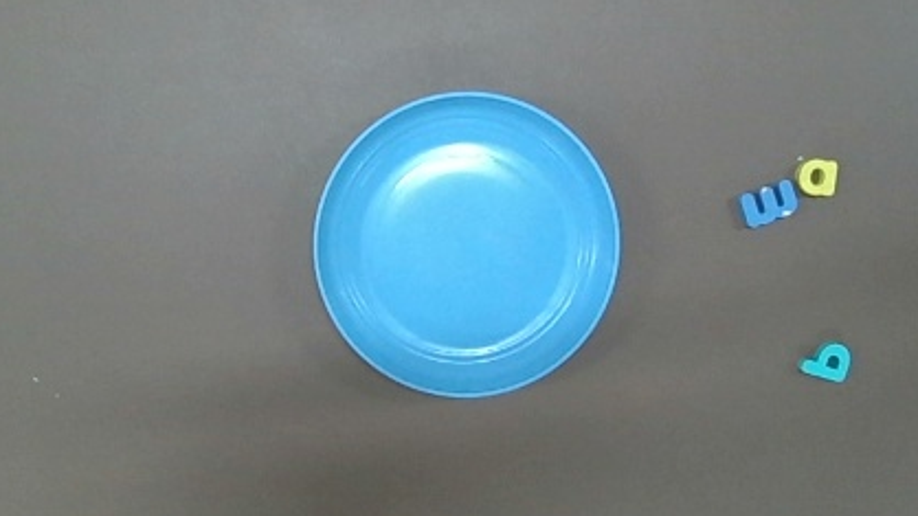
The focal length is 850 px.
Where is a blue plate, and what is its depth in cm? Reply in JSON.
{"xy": [466, 236], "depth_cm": 56.4}
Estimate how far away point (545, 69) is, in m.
0.567
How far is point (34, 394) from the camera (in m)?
0.574
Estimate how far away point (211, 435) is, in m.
0.578
